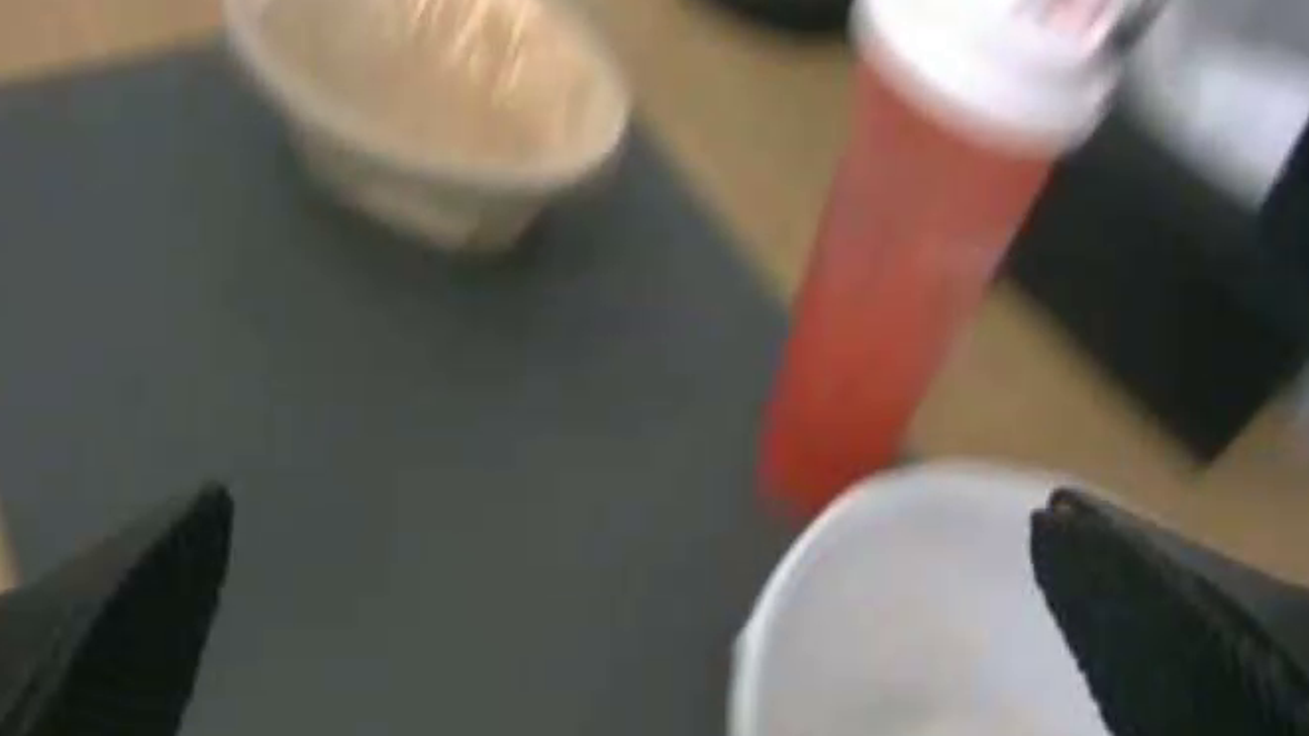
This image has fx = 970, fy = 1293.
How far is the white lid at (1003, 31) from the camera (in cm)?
31.6
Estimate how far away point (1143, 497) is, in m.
0.51
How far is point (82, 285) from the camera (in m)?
0.45
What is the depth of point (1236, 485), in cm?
52.6
